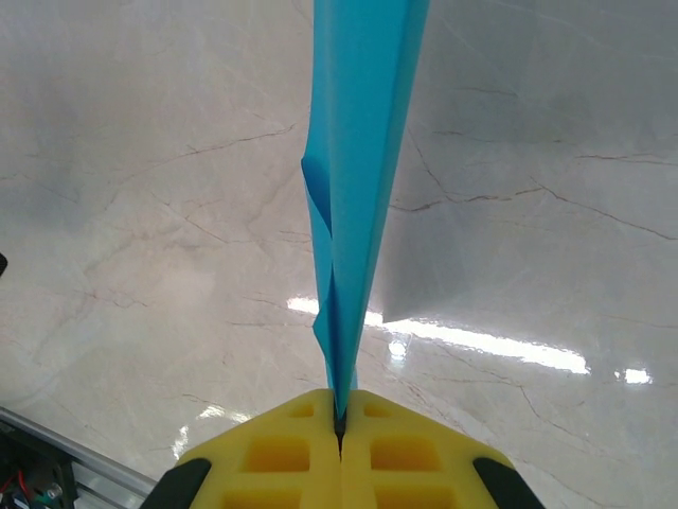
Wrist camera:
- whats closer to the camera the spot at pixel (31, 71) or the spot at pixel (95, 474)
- The spot at pixel (31, 71).
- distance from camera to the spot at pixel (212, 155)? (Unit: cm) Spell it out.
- Twenty-two centimetres.
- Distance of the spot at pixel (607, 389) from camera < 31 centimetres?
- Yes.
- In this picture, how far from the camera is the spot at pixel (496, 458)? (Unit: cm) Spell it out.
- Six centimetres.
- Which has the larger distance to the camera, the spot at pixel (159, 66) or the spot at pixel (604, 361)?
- The spot at pixel (159, 66).
